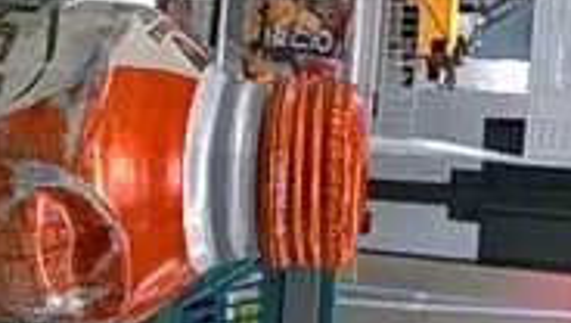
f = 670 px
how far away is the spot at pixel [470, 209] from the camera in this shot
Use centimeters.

about 142.2 centimeters

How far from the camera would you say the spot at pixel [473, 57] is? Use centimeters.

about 796.7 centimeters

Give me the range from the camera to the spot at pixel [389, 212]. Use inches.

about 88.8 inches

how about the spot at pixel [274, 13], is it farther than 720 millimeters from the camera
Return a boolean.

true

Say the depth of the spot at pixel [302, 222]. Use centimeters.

about 12.9 centimeters

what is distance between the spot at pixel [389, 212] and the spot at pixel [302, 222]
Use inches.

about 85.0 inches

